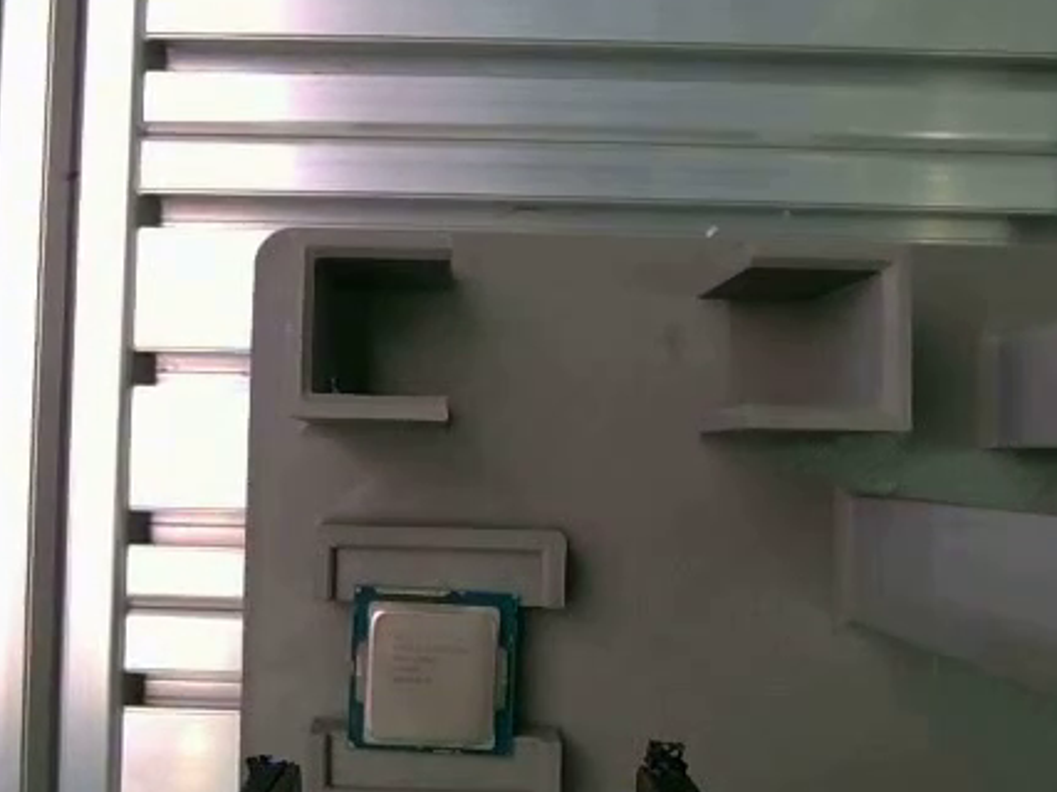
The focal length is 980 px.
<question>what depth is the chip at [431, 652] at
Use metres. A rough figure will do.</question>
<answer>About 0.22 m from the camera.</answer>
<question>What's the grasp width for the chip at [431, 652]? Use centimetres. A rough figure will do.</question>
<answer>Close to 4 cm.</answer>
